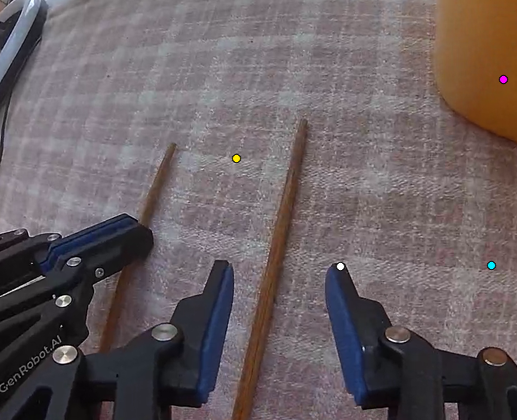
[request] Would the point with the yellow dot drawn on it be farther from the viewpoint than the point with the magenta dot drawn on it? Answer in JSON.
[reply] {"result": true}
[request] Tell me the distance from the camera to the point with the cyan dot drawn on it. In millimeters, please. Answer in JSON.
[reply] {"result_mm": 117}
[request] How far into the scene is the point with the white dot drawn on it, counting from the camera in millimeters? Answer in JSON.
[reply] {"result_mm": 114}
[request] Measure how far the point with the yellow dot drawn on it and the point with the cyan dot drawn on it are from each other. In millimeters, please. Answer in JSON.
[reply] {"result_mm": 132}
